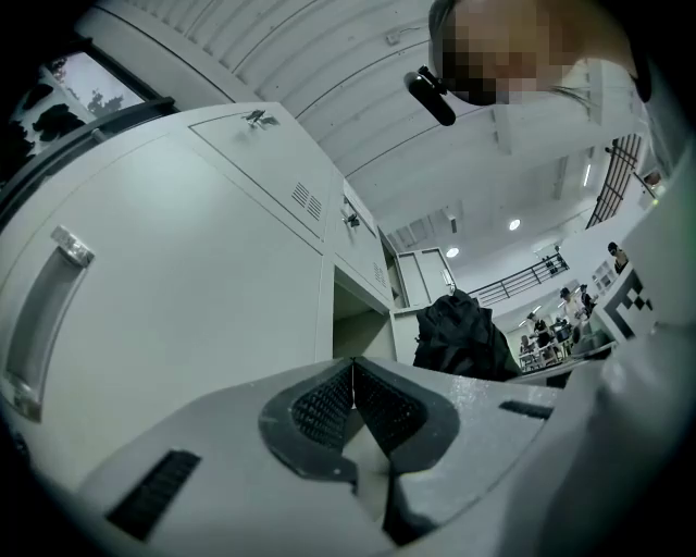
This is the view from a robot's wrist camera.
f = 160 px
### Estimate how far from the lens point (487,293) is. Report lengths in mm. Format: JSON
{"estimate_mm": 5070}

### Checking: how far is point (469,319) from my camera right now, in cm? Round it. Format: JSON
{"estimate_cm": 18}

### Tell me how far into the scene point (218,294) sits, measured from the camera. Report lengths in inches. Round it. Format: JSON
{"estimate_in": 4}

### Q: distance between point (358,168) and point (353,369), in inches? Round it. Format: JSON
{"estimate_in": 70}

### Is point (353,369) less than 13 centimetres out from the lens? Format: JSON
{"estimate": true}

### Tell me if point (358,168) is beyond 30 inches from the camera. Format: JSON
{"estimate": true}

